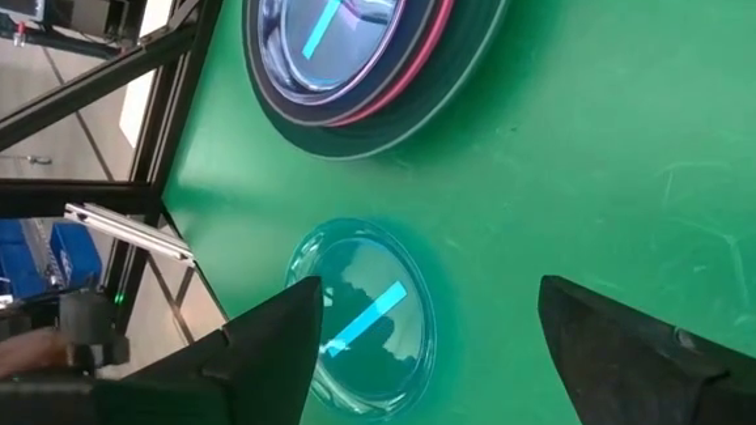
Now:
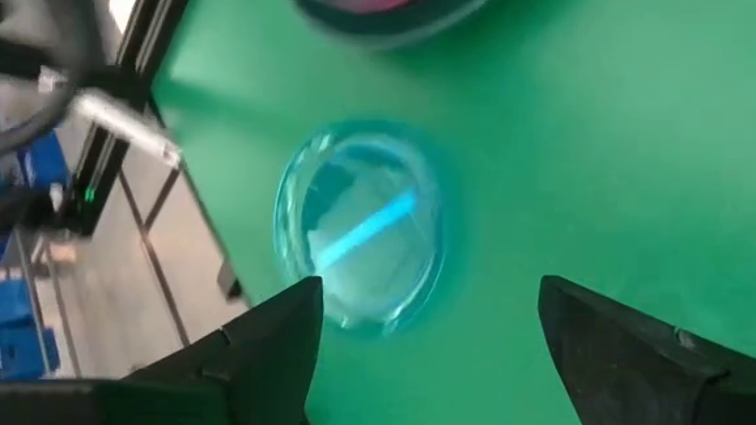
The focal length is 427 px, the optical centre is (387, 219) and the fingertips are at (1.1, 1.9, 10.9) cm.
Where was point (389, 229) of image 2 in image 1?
[385, 318]
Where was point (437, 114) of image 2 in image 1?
[412, 206]
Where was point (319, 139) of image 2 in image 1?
[316, 234]
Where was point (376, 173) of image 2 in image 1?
[368, 266]
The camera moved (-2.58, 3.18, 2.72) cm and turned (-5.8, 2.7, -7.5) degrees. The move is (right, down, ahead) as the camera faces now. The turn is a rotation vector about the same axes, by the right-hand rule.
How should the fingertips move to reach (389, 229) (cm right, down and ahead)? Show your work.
Same point in image 1: (385, 318)
Lens distortion: small
Corrected for the turn = (385, 318) rotated by (5.8, -2.7, 7.5) degrees = (355, 271)
Disparity in y = 271 − 229 = 42 px
Pixels from centre = 271 − 219 = 52 px
Depth = (focal length × move down − pixels from centre × move ahead) ÷ disparity = (427 × 3.18 − 52 × 2.72) ÷ 42 = (1357.86 − 141.44) ÷ 42 = 1216.42 ÷ 42 = 29.0 cm
Right of the camera = (x − centre x) × depth ÷ focal length = (389 − 387) × 29.0 ÷ 427 = 0.1 cm
Down from the camera = (y − centre y) × depth ÷ focal length = (229 − 219) × 29.0 ÷ 427 = 0.7 cm
Offset = (right, down, depth) − fingertips = (0.1, 0.7, 29.0) − (1.1, 1.9, 10.9) = (-1.0, -1.2, 18.1) cm
Would the fingertips close on that exact spot? no
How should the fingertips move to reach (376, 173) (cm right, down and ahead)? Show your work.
Same point in image 1: (368, 266)
Lens distortion: small
Corrected for the turn = (368, 266) rotated by (5.8, -2.7, 7.5) degrees = (345, 219)
Disparity in y = 219 − 173 = 46 px
Pixels from centre = 219 − 219 = 0 px
Depth = (focal length × move down − pixels from centre × move ahead) ÷ disparity = (427 × 3.18 − 0 × 2.72) ÷ 46 = (1357.86 − 0) ÷ 46 = 1357.86 ÷ 46 = 29.5 cm
Right of the camera = (x − centre x) × depth ÷ focal length = (376 − 387) × 29.5 ÷ 427 = -0.8 cm
Down from the camera = (y − centre y) × depth ÷ focal length = (173 − 219) × 29.5 ÷ 427 = -3.2 cm
Offset = (right, down, depth) − fingertips = (-0.8, -3.2, 29.5) − (1.1, 1.9, 10.9) = (-1.9, -5.1, 18.6) cm
Would the fingertips close on that exact spot? no
